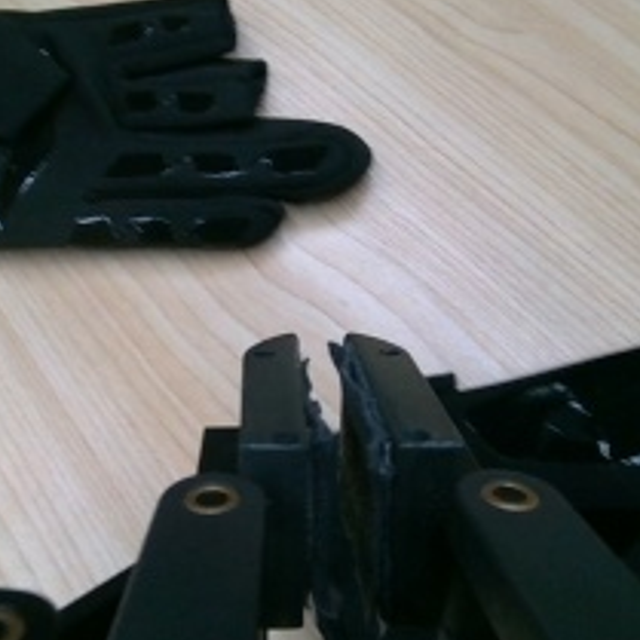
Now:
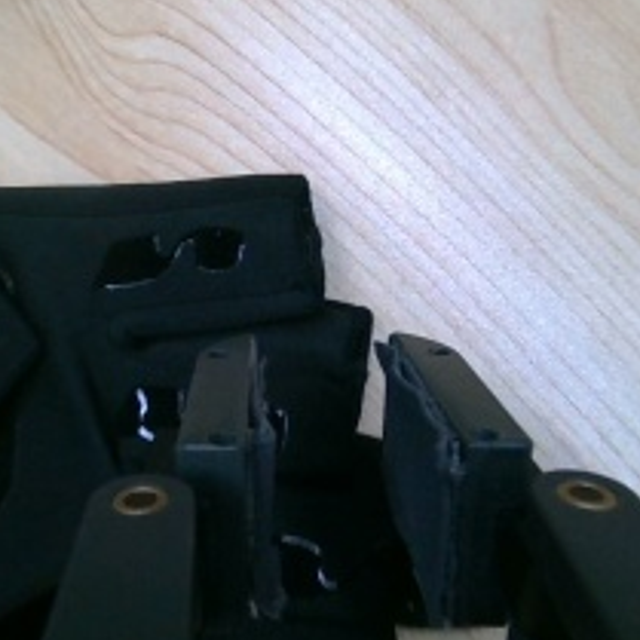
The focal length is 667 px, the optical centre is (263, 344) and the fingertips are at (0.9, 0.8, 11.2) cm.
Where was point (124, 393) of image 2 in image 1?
[123, 96]
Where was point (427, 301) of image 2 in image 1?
[301, 63]
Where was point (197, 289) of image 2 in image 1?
[163, 44]
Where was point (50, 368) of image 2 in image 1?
[78, 86]
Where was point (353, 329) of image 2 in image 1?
[254, 68]
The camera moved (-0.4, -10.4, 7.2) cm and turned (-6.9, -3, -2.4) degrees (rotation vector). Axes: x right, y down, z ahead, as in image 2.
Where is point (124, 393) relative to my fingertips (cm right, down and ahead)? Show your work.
Same point in image 1: (123, 96)
Lens distortion: small
With the camera's turn undone = (123, 96) rotated by (6.9, 3, 2.4) degrees = (165, -3)
Disparity in y = -3 − 393 = -396 px
Pixels from centre = -3 − 344 = -347 px
Depth = (focal length × move down − pixels from centre × move ahead) ÷ disparity = (667 × (-10.4) − (-347) × 7.2) ÷ (-396) = (-6936.8 − (-2498.4)) ÷ (-396) = -4438.4 ÷ (-396) = 11.2 cm
Right of the camera = (x − centre x) × depth ÷ focal length = (124 − 263) × 11.2 ÷ 667 = -2.3 cm
Down from the camera = (y − centre y) × depth ÷ focal length = (393 − 344) × 11.2 ÷ 667 = 0.8 cm
From the fingertips = (right, down, depth) − fingertips = (-2.3, 0.8, 11.2) − (0.9, 0.8, 11.2) = (-3.2, 0.0, 0.0) cm
Between the fingers? maybe
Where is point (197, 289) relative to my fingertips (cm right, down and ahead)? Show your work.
Same point in image 1: (163, 44)
Lens distortion: small
With the camera's turn undone = (163, 44) rotated by (6.9, 3, 2.4) degrees = (208, -60)
Disparity in y = -60 − 289 = -349 px
Pixels from centre = -60 − 344 = -404 px
Depth = (focal length × move down − pixels from centre × move ahead) ÷ disparity = (667 × (-10.4) − (-404) × 7.2) ÷ (-349) = (-6936.8 − (-2908.8)) ÷ (-349) = -4028 ÷ (-349) = 11.5 cm
Right of the camera = (x − centre x) × depth ÷ focal length = (197 − 263) × 11.5 ÷ 667 = -1.1 cm
Down from the camera = (y − centre y) × depth ÷ focal length = (289 − 344) × 11.5 ÷ 667 = -0.9 cm
From the fingertips = (right, down, depth) − fingertips = (-1.1, -0.9, 11.5) − (0.9, 0.8, 11.2) = (-2.0, -1.7, 0.3) cm
Between the fingers? maybe
